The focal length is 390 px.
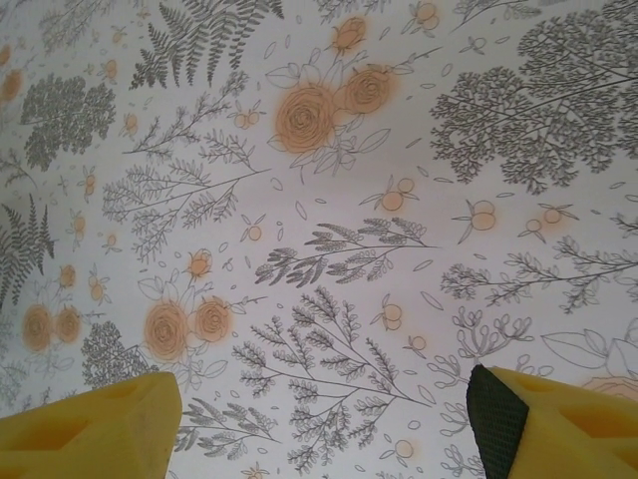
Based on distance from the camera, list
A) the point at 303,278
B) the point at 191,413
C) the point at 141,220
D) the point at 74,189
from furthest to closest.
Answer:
the point at 74,189 > the point at 141,220 > the point at 191,413 > the point at 303,278

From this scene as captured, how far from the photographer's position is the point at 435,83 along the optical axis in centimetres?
21.0

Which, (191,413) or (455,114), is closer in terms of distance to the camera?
(455,114)

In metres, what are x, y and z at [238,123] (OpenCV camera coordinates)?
(-0.056, -0.078, 0.261)

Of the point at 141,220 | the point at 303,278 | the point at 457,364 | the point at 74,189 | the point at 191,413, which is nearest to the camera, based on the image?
the point at 457,364

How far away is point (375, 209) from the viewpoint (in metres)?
0.22

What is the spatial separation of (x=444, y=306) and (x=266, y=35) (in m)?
0.21

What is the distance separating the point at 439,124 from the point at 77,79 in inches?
12.42

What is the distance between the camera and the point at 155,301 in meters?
0.28

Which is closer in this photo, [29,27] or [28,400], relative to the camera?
[28,400]

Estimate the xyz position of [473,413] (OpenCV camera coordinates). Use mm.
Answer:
(36, 41, 92)

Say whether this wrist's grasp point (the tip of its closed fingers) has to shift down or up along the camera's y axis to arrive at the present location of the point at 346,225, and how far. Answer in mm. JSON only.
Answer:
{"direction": "up", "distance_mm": 44}

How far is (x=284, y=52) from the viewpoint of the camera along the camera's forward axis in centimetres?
25.1

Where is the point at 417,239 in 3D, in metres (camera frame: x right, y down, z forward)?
(0.050, 0.000, 0.207)

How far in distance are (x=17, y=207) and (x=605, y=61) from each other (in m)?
0.46

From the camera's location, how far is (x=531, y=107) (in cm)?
18.9

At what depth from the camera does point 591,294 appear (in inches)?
6.80

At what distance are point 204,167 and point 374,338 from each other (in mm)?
162

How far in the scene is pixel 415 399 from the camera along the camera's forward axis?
0.655ft

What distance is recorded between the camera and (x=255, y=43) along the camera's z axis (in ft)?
0.86

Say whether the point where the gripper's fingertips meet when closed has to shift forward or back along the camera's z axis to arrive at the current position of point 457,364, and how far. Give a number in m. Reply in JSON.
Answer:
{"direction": "forward", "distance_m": 0.100}

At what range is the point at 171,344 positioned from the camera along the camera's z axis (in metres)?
0.27

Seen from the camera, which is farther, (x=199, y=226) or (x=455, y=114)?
(x=199, y=226)

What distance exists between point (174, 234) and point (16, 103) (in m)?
0.25

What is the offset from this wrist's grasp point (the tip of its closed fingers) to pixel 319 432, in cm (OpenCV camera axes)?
(-0.3, 7.4, 12.6)

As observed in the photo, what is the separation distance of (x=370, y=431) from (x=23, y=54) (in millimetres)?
456

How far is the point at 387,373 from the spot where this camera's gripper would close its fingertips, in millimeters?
123
